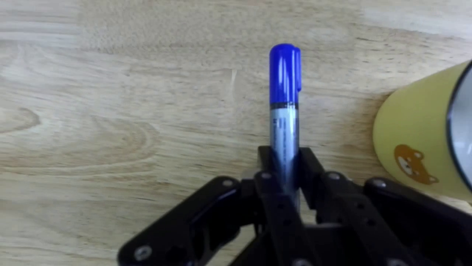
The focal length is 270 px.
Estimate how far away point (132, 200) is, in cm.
21.3
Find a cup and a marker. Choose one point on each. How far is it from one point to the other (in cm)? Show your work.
Cup: pixel (423, 118), depth ≈ 15.7 cm
Marker: pixel (284, 56), depth ≈ 16.2 cm
Offset across the image ≈ 8.8 cm
Depth offset = 16.2 - 15.7 = 0.5 cm
Total distance = sqrt(offset across the image^2 + depth offset^2) = sqrt(8.8^2 + 0.5^2) = 8.8 cm
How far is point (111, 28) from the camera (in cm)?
21.9
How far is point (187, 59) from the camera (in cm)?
21.9
